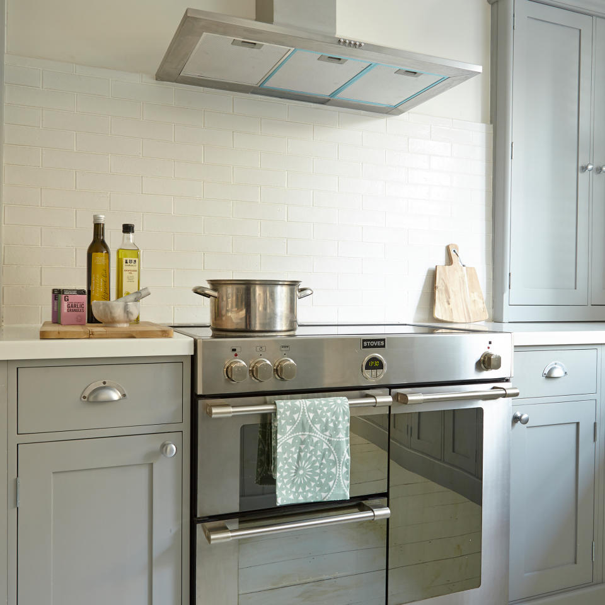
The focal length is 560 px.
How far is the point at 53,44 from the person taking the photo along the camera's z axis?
6.65 feet

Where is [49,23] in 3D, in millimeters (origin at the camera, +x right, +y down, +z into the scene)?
(-913, -1009, 2029)

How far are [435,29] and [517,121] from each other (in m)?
0.58

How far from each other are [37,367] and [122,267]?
518 mm

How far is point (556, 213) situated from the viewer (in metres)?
2.74

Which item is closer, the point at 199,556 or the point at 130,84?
the point at 199,556

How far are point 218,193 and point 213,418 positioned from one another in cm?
104

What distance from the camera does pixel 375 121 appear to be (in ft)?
8.23

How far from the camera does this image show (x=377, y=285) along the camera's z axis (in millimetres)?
2512

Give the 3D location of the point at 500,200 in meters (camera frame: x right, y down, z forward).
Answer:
(0.94, -0.49, 2.68)

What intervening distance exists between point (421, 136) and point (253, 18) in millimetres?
903

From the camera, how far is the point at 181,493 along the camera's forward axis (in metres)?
1.54

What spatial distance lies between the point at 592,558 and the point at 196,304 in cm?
179

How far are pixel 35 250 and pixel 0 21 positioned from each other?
77 centimetres

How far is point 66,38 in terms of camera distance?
6.71 feet

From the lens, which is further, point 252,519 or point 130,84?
point 130,84

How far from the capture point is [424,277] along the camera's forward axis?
8.52ft

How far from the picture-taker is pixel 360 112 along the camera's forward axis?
8.14ft

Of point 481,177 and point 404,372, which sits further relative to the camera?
point 481,177

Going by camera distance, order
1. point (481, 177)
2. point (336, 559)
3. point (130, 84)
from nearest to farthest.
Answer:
point (336, 559) → point (130, 84) → point (481, 177)

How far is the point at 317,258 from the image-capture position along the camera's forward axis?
7.91 ft

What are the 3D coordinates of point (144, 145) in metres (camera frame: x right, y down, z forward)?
(-0.60, -0.60, 2.14)

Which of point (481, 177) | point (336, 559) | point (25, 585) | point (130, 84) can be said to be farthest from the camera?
point (481, 177)
